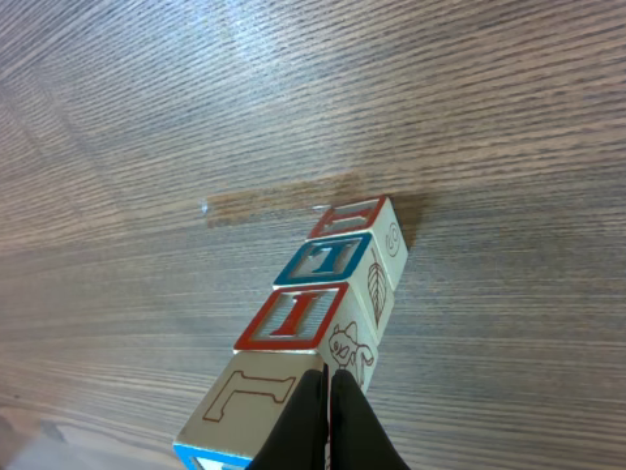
What depth would a depth sensor at the camera report for the tower near x=326, y=282 in millimeters? Roughly is fine. Answer: 137 mm
What depth would a depth sensor at the camera report for the spot at x=502, y=438 in millimeters? Roughly is fine. Answer: 229 mm
What depth would a depth sensor at the camera report for the spot at x=209, y=404 in millimeters? Roughly is fine. Answer: 108 mm
What depth would a depth sensor at the camera report for the spot at x=118, y=413 in millimeters? Roughly is fine. Answer: 412 mm
What depth would a depth sensor at the camera report for the spot at x=86, y=340 in millimeters? Roughly is fine. Answer: 354 mm
What depth would a depth sensor at the camera report for the spot at x=116, y=363 in millimeters? Roughly is fine. Answer: 357 mm
